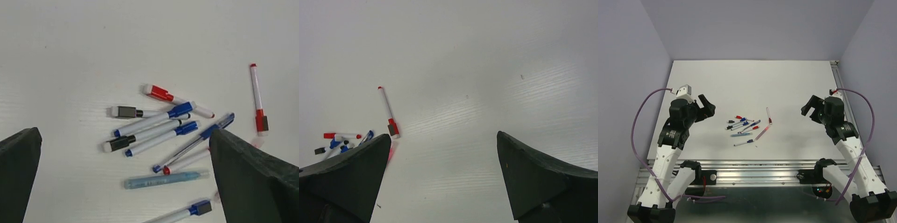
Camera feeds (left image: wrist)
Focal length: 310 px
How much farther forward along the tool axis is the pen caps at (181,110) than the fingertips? ~6.0 in.
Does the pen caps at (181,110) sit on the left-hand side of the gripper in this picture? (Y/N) N.
